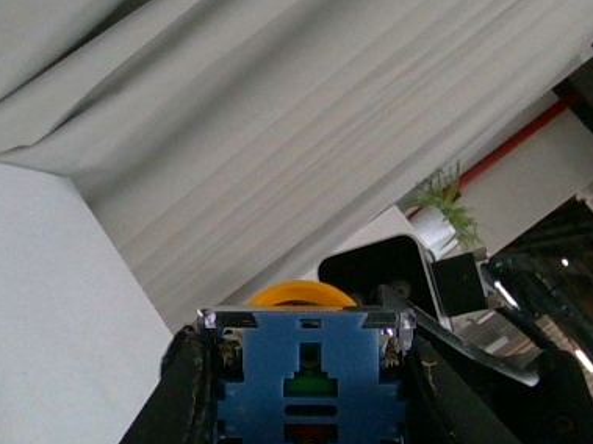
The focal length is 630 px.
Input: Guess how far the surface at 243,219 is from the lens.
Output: 139.5 cm
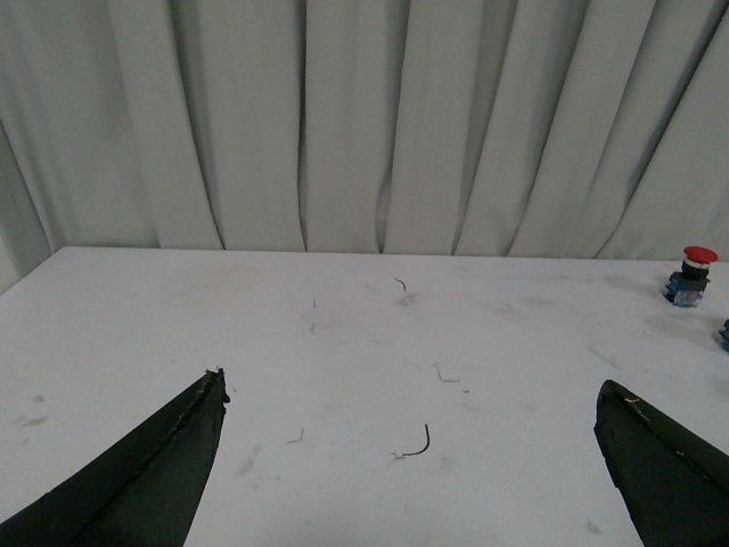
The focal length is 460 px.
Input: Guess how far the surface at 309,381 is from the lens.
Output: 46.2 cm
